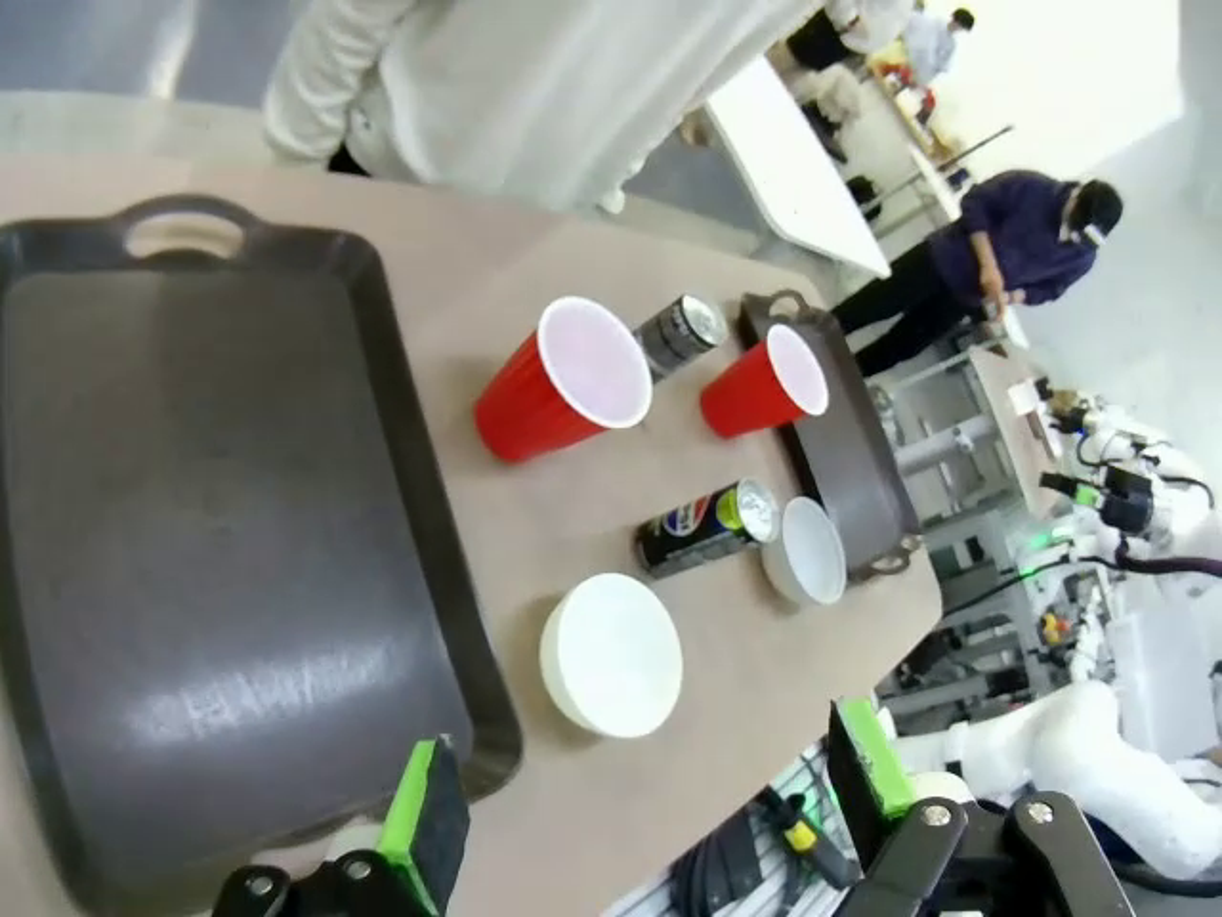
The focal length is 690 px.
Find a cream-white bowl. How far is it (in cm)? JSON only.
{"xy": [611, 656], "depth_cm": 45.7}
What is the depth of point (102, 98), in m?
1.123
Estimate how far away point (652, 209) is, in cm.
272.2
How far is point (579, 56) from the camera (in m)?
0.521
